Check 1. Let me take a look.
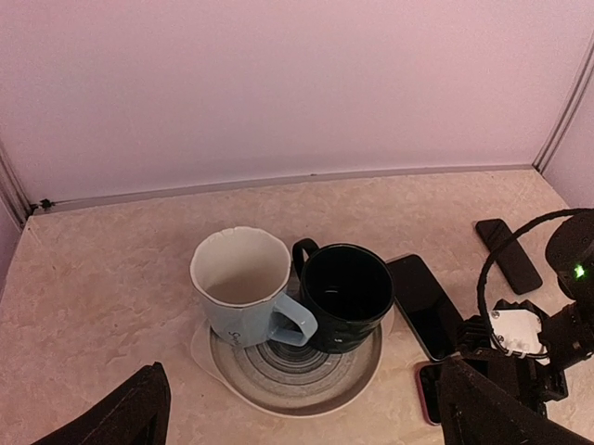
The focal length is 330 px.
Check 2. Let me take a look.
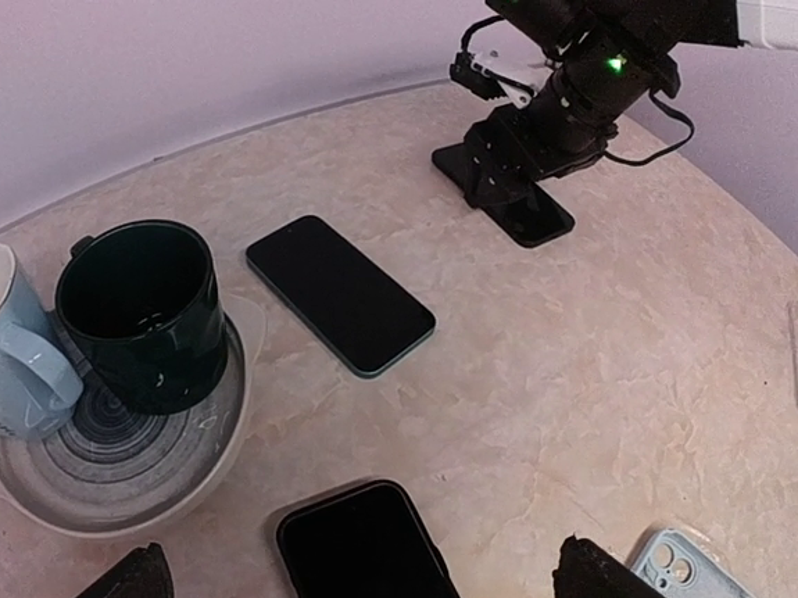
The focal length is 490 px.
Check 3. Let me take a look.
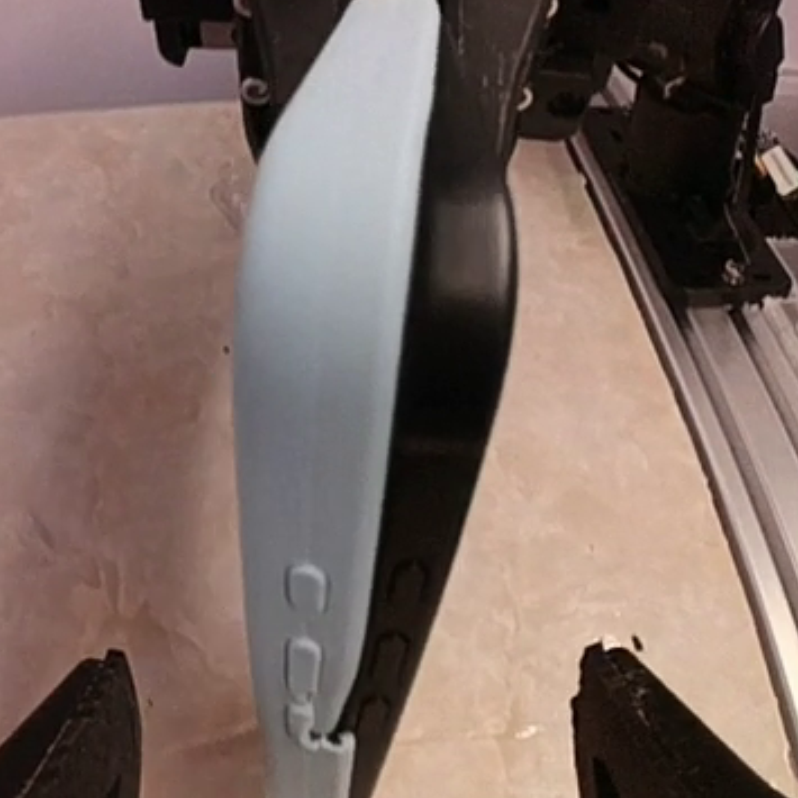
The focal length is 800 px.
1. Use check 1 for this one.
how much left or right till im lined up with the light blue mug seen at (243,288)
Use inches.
Roughly 2.1 in to the left.
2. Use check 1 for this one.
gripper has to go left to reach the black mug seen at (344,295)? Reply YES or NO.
NO
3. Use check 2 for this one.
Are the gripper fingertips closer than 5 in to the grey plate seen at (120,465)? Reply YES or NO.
NO
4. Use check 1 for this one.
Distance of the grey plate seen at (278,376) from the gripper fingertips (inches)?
That's about 9.3 in.
